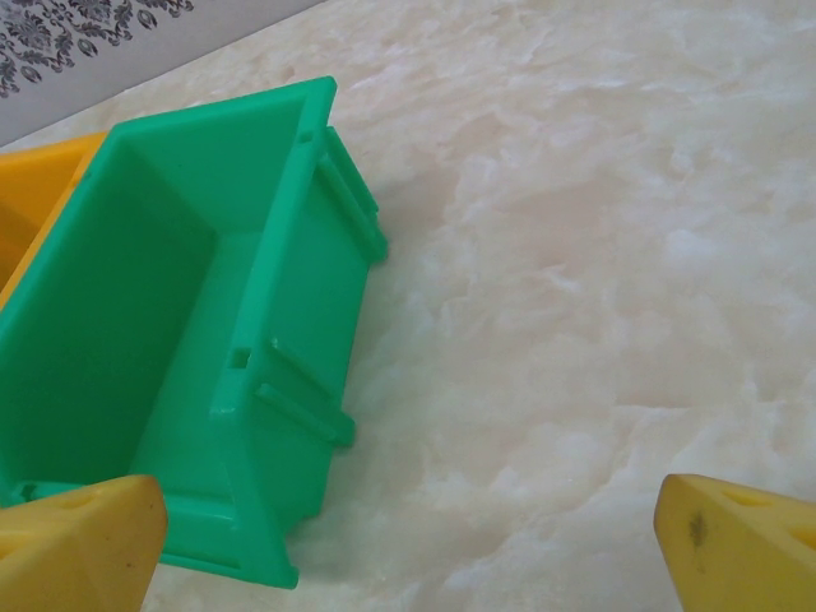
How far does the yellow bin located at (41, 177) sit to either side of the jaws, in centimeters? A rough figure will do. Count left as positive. 20
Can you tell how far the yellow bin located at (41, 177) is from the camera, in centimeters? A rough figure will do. 26
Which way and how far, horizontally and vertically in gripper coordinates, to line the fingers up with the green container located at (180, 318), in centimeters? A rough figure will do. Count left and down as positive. [12, 4]
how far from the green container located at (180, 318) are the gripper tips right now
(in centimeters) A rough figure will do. 21
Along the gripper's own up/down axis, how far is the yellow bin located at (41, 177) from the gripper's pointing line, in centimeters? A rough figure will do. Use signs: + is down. -2
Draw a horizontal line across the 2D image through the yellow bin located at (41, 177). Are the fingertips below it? yes
